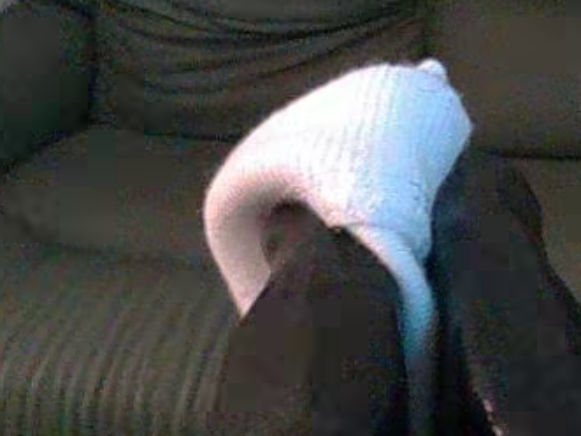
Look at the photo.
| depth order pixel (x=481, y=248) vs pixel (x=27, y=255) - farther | pixel (x=27, y=255) |
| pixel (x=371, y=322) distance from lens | 6.4 centimetres |
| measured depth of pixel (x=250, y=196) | 8.8 centimetres |
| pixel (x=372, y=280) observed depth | 6.8 centimetres |
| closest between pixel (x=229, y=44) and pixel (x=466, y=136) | pixel (x=466, y=136) |
